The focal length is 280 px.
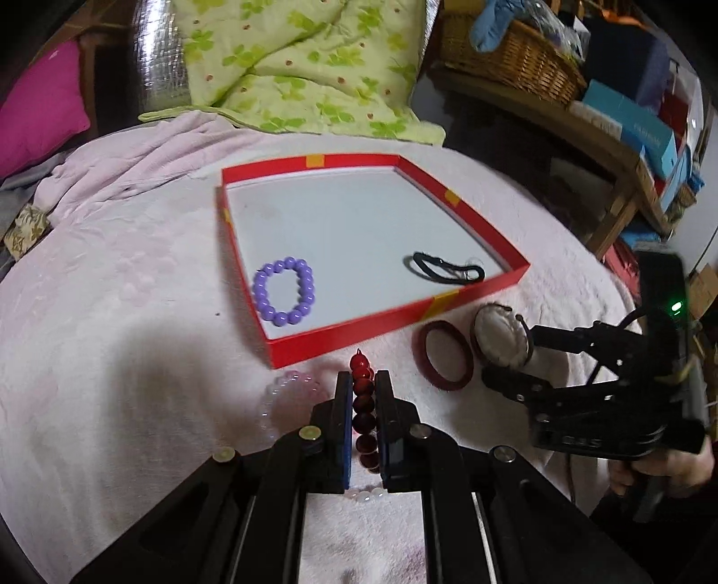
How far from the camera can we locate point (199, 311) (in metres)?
0.185

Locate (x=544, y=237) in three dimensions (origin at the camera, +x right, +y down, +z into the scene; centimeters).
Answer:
(32.4, -12.4, 39.0)

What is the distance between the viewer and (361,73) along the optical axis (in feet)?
1.940

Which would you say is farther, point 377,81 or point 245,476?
point 377,81

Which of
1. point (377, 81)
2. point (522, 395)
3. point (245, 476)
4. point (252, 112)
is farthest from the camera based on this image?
point (377, 81)

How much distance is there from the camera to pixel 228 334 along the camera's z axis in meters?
0.177

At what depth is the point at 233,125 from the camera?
47.3 centimetres

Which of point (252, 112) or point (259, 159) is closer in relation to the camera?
point (259, 159)

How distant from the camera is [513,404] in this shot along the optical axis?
0.174 m

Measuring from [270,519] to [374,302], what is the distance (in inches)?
7.01

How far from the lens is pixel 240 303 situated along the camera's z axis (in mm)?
197

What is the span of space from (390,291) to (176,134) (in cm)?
45.7

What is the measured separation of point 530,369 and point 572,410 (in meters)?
0.093

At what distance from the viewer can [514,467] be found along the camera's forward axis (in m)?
0.054

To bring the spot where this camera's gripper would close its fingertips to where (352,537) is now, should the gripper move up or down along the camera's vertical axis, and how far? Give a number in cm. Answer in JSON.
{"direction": "down", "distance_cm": 8.8}

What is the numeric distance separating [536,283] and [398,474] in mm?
312

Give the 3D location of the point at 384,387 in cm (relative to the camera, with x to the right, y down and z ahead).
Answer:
(1.0, 3.0, 10.1)

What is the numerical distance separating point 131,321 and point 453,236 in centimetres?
33.1

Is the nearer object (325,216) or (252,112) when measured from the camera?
(325,216)

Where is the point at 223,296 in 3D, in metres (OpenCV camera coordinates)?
(-0.106, -0.009, 0.197)

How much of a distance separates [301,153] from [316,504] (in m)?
0.497

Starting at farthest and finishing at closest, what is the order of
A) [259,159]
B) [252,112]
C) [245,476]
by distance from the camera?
[252,112], [259,159], [245,476]

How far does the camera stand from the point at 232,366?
0.162 meters

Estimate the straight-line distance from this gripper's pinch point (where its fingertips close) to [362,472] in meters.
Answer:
0.057

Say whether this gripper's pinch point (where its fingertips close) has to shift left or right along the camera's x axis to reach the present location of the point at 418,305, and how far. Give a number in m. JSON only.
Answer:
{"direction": "right", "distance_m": 0.040}

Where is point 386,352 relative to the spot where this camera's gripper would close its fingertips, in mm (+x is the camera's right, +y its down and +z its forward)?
(19, -4, 58)

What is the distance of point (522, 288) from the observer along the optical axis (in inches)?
10.46
